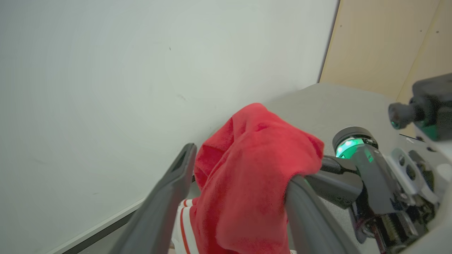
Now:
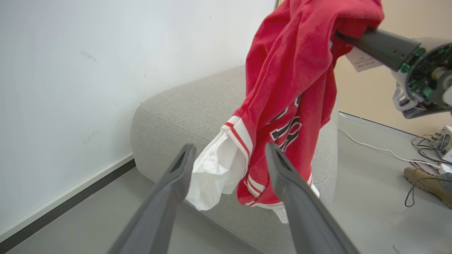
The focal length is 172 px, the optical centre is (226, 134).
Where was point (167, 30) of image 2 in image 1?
[236, 75]
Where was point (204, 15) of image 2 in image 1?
[265, 57]
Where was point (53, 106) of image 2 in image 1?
[160, 135]
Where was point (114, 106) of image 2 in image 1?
[195, 134]
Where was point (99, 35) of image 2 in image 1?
[192, 86]
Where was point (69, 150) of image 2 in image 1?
[164, 165]
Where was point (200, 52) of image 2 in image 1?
[260, 87]
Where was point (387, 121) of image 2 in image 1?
out of view
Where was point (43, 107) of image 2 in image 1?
[155, 136]
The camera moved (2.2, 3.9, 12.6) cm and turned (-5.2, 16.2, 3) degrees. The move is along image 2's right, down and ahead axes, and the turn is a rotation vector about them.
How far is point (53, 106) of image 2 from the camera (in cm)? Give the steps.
Same point in image 1: (160, 135)
Lens distortion: too large to triangulate
Depth ≈ 40.4 cm
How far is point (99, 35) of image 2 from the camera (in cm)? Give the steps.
Same point in image 1: (192, 86)
Lens distortion: too large to triangulate
Depth ≈ 43.3 cm
